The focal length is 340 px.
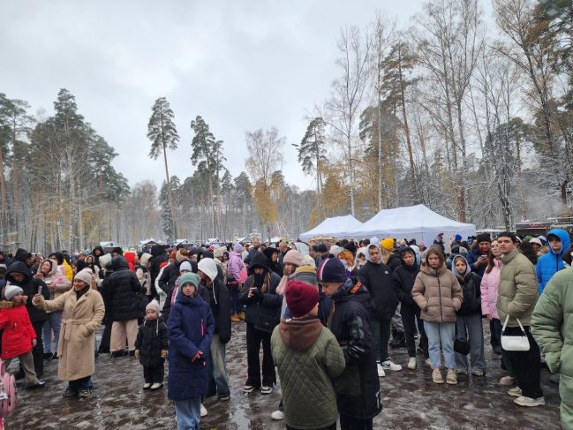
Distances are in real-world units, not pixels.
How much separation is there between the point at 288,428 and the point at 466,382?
358 centimetres

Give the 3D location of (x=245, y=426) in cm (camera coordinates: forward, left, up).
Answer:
(380, 46, -236)

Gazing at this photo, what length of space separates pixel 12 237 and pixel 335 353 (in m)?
45.1

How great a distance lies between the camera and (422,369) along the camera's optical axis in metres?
5.36

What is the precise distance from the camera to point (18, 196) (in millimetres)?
35482

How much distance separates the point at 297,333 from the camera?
2189 mm

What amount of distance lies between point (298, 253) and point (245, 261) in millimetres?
6163

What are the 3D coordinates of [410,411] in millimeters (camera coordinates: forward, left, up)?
(3984, -1448, -2305)

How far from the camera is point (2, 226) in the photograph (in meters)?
26.1

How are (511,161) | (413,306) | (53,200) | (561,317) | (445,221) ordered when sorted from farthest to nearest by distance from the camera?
(53,200), (511,161), (445,221), (413,306), (561,317)

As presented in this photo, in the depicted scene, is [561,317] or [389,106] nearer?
[561,317]

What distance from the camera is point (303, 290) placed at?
2170 mm

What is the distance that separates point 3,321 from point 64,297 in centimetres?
77

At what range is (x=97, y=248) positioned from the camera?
30.7 feet

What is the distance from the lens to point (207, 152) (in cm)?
4080

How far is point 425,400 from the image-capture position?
4.26 metres

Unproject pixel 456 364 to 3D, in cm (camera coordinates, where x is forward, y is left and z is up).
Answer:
(512, -257, -225)

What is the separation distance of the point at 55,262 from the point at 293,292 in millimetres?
6535

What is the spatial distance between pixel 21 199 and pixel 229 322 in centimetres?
4527

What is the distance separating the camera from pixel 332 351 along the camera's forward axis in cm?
222

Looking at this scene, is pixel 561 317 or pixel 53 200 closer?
pixel 561 317

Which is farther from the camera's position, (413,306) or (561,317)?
(413,306)

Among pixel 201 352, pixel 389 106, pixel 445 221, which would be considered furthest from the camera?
pixel 389 106
